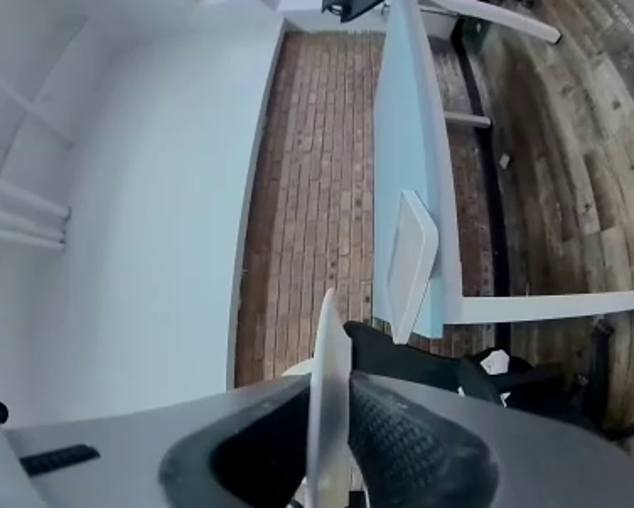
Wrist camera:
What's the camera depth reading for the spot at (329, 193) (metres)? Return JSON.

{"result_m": 1.38}

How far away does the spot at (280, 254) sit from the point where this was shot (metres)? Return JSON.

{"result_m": 1.34}

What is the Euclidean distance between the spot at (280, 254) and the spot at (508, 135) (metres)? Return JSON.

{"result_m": 1.46}

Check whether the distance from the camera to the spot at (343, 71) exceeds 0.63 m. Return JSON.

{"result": true}

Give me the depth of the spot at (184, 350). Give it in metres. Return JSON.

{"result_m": 1.15}

